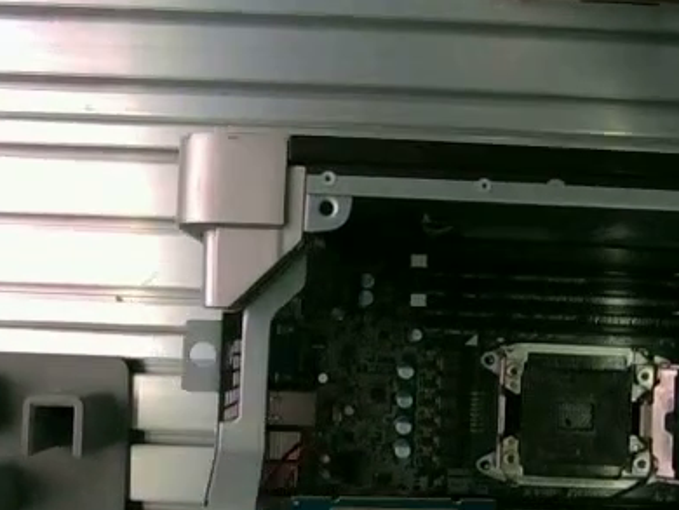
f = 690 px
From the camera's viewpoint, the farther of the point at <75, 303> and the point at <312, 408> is the point at <75, 303>.
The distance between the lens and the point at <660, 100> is 40.3 centimetres.
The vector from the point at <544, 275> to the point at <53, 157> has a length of 28.2 centimetres.
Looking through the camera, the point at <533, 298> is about 36.5 centimetres away.
